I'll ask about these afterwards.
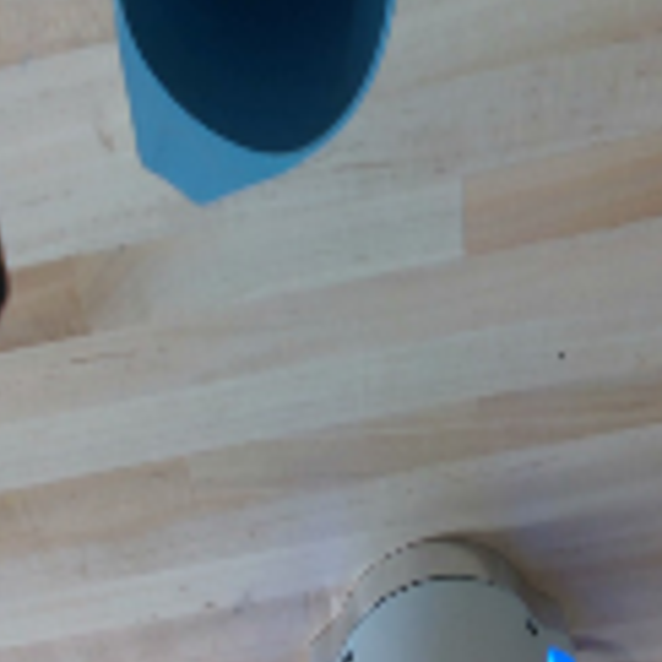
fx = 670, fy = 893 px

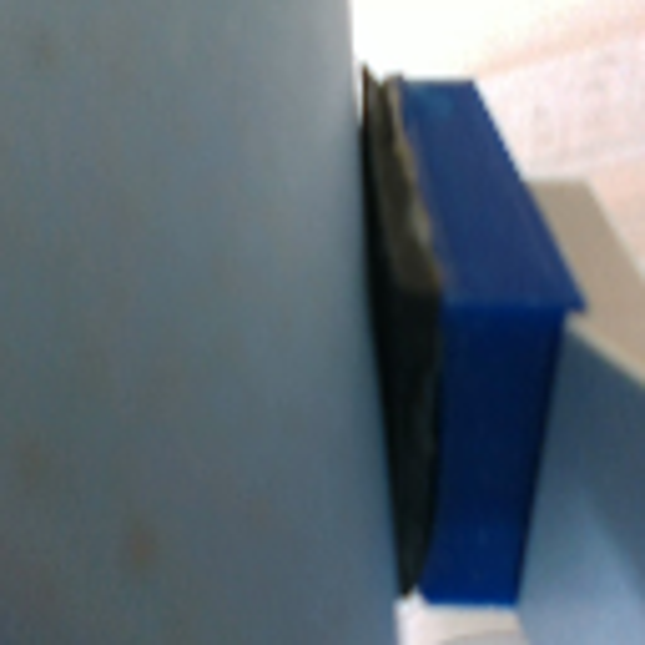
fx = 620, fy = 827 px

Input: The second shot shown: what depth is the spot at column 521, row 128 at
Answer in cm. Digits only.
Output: 21.5
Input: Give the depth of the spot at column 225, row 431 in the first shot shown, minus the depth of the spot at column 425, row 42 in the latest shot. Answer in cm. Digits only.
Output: 18.9
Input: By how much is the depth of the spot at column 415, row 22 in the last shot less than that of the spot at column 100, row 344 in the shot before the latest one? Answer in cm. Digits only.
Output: 16.2
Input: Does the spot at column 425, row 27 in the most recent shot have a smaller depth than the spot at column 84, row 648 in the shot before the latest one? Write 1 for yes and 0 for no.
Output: 1
